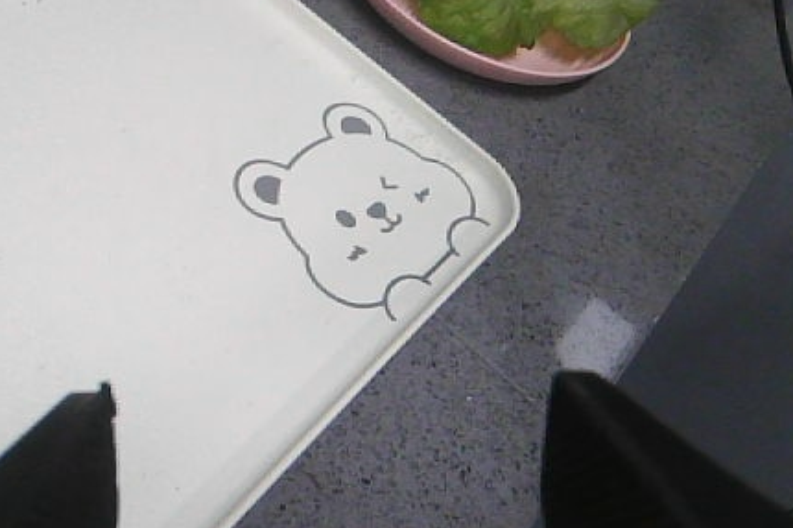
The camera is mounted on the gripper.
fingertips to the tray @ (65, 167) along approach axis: 27.0 centimeters
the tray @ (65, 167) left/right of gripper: left
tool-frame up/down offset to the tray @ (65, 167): down 5.3 centimeters
